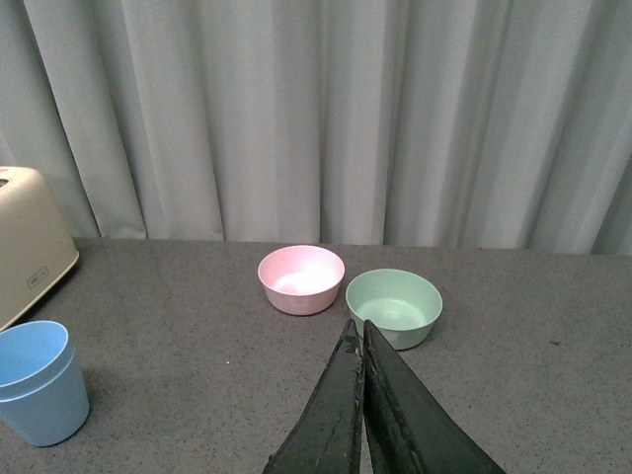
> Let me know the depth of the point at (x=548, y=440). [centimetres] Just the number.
37.1
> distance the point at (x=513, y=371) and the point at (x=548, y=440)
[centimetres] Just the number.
8.3
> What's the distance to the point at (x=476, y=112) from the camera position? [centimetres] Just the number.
60.3
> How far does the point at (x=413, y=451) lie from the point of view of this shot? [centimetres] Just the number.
6.1
